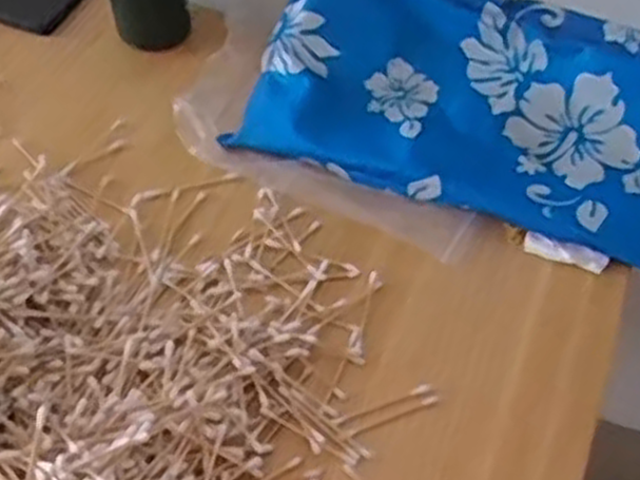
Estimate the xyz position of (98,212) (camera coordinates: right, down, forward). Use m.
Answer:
(-0.157, -0.018, 0.629)

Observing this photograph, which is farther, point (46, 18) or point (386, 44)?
point (46, 18)

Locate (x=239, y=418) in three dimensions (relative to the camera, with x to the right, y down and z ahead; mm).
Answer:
(-46, 108, 511)

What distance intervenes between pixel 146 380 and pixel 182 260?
9.7cm

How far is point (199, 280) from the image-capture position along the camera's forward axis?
23.16 inches

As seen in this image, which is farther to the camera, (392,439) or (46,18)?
(46,18)

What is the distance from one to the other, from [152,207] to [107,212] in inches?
1.27

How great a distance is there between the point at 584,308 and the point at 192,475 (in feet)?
0.913

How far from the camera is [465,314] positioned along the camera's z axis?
0.564m

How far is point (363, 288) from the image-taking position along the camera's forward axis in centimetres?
58.0

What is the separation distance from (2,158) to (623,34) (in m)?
0.463

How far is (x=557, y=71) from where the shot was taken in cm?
61.3

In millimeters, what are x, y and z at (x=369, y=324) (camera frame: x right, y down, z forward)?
(35, 57, 562)

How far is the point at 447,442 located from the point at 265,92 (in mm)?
304

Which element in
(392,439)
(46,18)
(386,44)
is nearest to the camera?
(392,439)

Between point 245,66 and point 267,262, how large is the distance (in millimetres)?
182

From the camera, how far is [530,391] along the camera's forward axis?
1.743 ft

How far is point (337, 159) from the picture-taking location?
0.631 metres

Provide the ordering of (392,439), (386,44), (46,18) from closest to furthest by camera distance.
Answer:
1. (392,439)
2. (386,44)
3. (46,18)

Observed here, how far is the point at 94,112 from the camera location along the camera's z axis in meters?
0.694

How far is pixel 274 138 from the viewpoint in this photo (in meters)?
0.644

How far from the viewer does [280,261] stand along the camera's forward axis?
1.948ft

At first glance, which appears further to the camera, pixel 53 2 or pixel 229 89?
pixel 53 2
